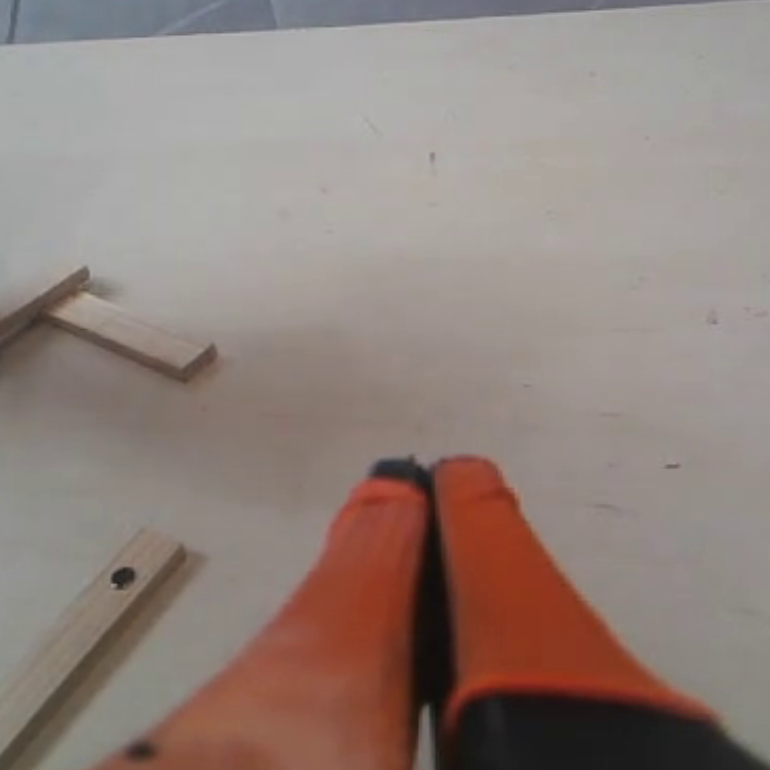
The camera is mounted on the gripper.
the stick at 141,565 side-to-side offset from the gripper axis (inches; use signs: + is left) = 3.7
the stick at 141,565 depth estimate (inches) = 13.2
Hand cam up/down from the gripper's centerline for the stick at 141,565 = down
